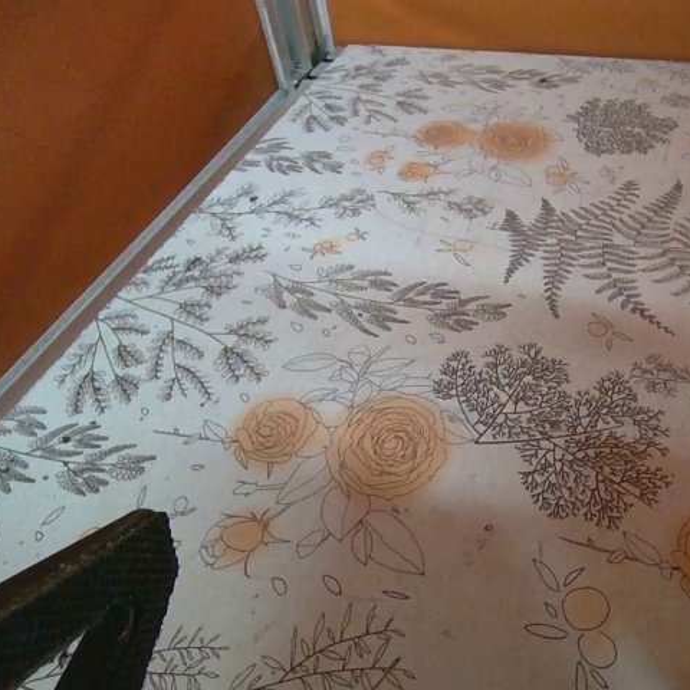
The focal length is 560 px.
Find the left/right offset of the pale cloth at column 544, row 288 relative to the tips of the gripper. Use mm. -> The lateral move that lines the hand up with the pale cloth at column 544, row 288 is 44 mm right.
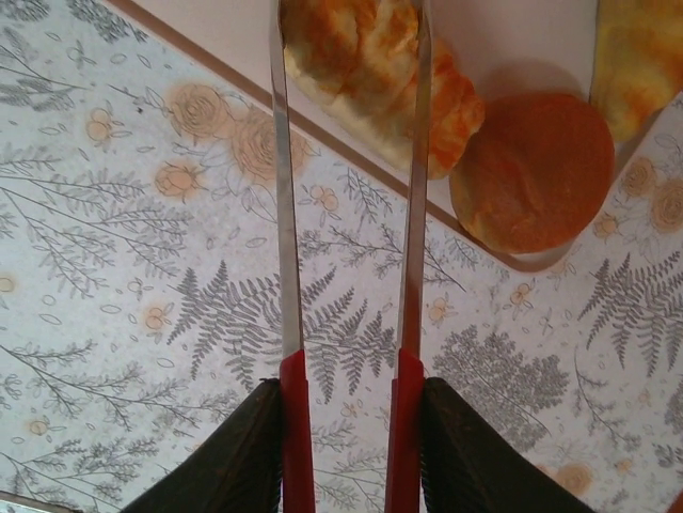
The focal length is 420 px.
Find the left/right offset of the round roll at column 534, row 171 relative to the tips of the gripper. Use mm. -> The lateral move that lines the hand up with the round roll at column 534, row 171 is 97 mm right.
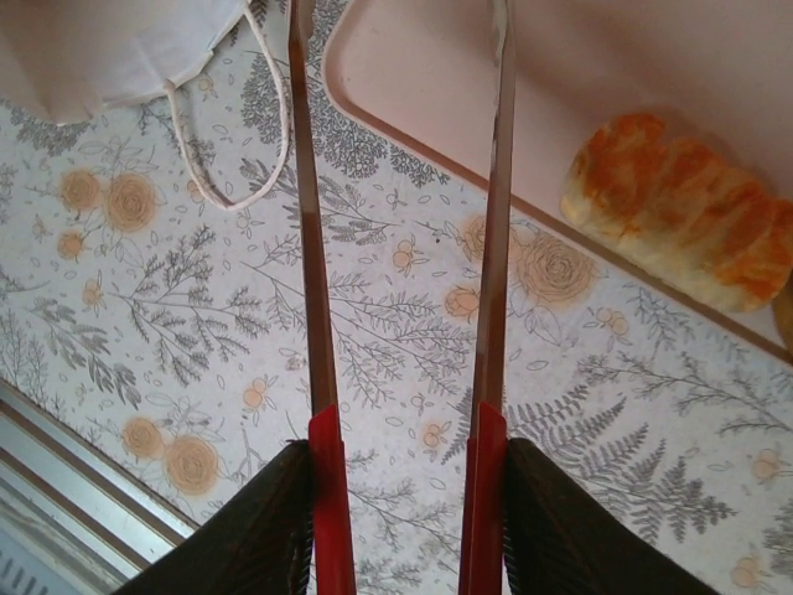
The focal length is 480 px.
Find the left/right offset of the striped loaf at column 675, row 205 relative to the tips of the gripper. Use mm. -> The lateral move that lines the hand up with the striped loaf at column 675, row 205 is 122 mm right.
